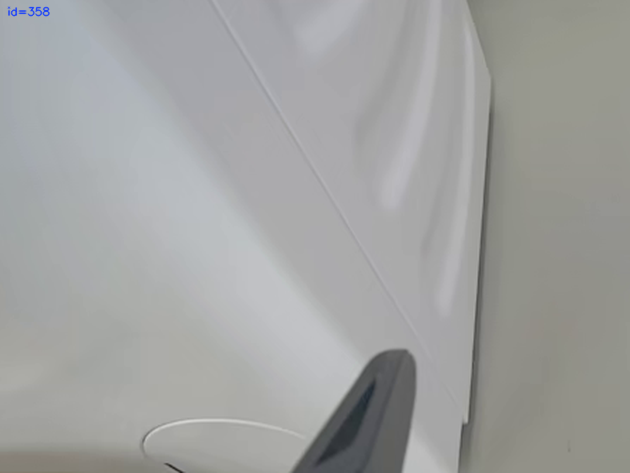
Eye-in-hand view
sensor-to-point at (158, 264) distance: 28 centimetres
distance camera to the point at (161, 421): 38 centimetres
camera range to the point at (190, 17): 24 centimetres
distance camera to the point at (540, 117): 62 centimetres
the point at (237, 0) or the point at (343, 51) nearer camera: the point at (237, 0)
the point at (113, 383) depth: 35 centimetres
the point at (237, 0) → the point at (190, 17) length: 3 centimetres
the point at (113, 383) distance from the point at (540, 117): 43 centimetres
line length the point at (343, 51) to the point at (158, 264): 14 centimetres
